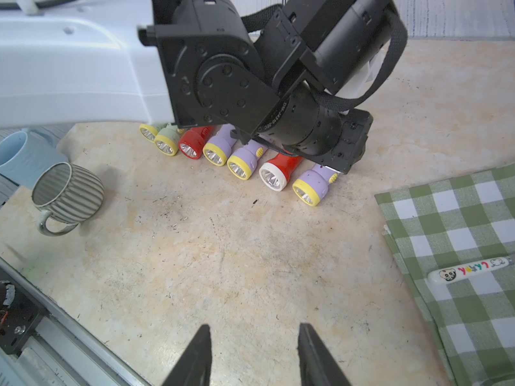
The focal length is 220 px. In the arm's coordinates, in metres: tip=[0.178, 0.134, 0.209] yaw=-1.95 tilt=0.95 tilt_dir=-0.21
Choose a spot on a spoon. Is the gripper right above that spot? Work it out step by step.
Spoon: at (472, 268)
Going straight down, the gripper lands at: (294, 325)
Error right in the picture ≈ 0.195 m
Error up in the picture ≈ 0.051 m
Picture right, in the arm's axes = (cos(yaw), sin(yaw)) = (cos(-1.95), sin(-1.95)) = (-0.370, -0.929)
Picture up, in the arm's axes = (-sin(yaw), cos(yaw)) = (0.929, -0.370)
Move = error right · picture right + error up · picture up = 0.195 · (-0.370, -0.929) + 0.051 · (0.929, -0.370) = (-0.025, -0.200) m
New position = tip + move = (0.178, 0.134) + (-0.025, -0.200) = (0.153, -0.066) m
Length of the move = √((-0.025)² + (-0.200)²) = 0.202 m
Lined up (within 0.02 m)? 0.202 ≥ 0.02, so no
